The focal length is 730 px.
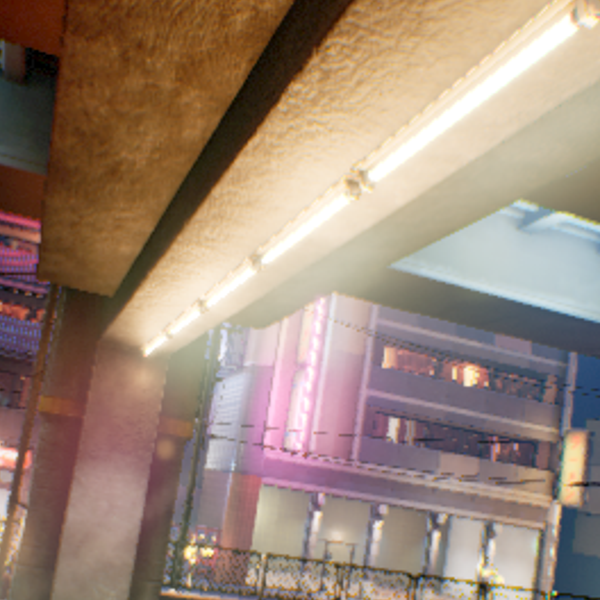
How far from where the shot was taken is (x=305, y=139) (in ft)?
18.1

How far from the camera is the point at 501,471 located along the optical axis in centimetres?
3315

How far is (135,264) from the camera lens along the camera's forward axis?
1111cm

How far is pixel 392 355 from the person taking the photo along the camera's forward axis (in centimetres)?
3499

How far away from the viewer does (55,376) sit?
576 inches

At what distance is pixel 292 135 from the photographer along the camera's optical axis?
5.47 meters

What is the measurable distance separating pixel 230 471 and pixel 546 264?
1901cm

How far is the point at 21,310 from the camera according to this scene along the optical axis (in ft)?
96.3

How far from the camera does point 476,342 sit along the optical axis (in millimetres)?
33988

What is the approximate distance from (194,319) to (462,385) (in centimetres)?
2385

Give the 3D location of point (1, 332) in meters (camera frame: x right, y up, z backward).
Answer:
(-11.16, -1.31, -26.18)

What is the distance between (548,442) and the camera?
3445cm

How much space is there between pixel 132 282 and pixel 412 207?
187 inches

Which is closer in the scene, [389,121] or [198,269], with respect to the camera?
[389,121]

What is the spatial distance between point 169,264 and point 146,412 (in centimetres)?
670

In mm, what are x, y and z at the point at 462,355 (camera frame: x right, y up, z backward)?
(7501, -2891, -35179)

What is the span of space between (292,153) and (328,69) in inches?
45.2

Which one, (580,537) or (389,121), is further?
(580,537)

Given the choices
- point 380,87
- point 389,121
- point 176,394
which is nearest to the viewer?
point 380,87

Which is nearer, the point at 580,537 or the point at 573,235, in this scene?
the point at 573,235

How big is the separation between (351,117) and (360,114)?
2.8 inches

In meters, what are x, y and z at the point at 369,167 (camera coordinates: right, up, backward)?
(0.49, 0.94, -5.75)

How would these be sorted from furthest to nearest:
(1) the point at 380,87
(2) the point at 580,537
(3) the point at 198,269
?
1. (2) the point at 580,537
2. (3) the point at 198,269
3. (1) the point at 380,87
